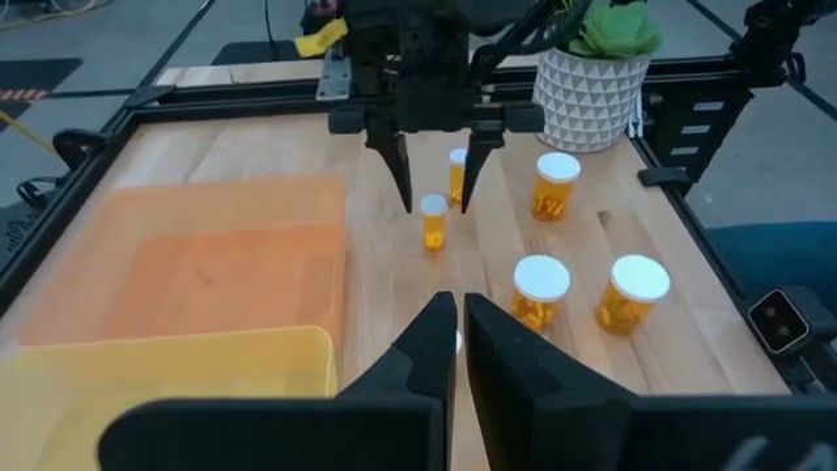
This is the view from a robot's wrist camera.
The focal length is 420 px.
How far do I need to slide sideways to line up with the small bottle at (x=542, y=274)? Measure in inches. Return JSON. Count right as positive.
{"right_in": 3.5}

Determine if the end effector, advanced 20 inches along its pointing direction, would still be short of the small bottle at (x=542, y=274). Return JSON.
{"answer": false}

